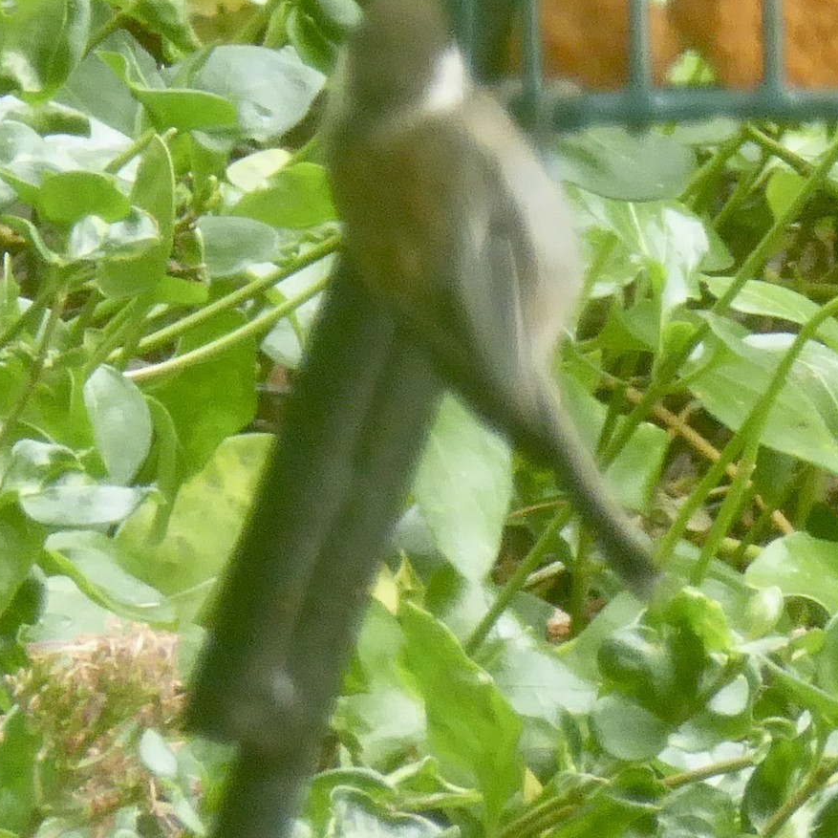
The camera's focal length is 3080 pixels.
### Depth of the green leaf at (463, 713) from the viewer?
Looks like 548 mm.

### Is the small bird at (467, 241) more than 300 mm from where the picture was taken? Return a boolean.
True

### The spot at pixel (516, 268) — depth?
It's 537 mm away.

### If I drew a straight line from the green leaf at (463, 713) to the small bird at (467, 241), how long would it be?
About 85 mm, straight-line.

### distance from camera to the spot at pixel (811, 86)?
512 mm from the camera.

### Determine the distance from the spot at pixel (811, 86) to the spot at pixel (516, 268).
63 mm or so.

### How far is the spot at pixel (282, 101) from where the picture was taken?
Looks like 565 mm.

